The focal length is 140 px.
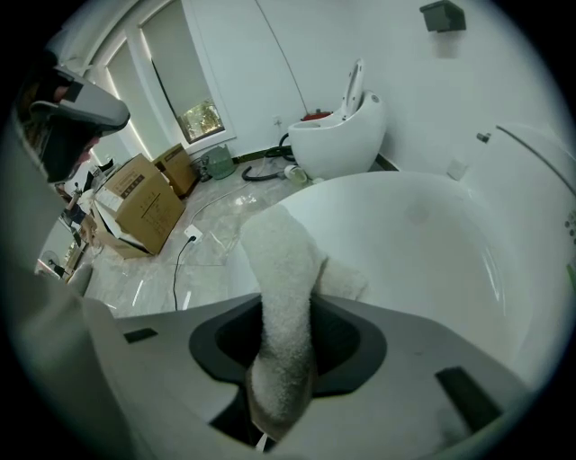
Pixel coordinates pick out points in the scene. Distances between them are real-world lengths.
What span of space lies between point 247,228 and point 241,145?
1797mm

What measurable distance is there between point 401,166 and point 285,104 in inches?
50.25

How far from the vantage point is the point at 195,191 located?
4.604ft

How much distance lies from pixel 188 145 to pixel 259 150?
3.850 feet

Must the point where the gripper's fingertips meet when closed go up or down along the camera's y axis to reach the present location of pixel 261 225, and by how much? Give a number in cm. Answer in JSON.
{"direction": "up", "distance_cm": 5.1}

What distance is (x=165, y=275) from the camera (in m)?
0.701

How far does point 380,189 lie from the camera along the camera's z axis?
20.7 cm

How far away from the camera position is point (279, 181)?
1142 mm

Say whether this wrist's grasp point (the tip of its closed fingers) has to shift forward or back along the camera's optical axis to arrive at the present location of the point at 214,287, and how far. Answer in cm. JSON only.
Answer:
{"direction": "forward", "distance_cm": 50.4}

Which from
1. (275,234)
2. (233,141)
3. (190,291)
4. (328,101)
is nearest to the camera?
(275,234)

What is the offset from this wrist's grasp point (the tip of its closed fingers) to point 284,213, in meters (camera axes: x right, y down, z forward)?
(0.005, -0.062, 0.015)

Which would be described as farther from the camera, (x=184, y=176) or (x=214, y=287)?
(x=184, y=176)

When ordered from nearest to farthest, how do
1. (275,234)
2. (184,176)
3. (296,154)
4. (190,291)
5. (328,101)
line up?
(275,234)
(190,291)
(296,154)
(328,101)
(184,176)

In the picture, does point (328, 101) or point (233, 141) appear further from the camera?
point (233, 141)

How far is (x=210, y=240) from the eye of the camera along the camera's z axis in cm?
83.8

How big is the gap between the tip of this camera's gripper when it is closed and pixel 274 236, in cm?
4.2

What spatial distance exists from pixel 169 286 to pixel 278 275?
98.2 centimetres

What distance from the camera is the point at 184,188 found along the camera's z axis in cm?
132.5

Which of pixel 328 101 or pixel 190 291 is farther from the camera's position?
pixel 328 101

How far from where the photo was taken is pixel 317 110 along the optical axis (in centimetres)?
104.6

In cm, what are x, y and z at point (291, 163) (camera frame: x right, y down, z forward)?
(4.0, -64.2, 136.2)

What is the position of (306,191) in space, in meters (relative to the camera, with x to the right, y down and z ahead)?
(0.034, -0.056, 0.235)

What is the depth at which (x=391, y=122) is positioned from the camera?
0.724 meters

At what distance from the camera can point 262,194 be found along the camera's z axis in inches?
41.83

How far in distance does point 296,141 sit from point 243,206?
24.01 inches

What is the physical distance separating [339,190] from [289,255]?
0.172 m

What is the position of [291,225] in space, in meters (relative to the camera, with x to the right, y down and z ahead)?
(0.003, 0.001, 0.116)
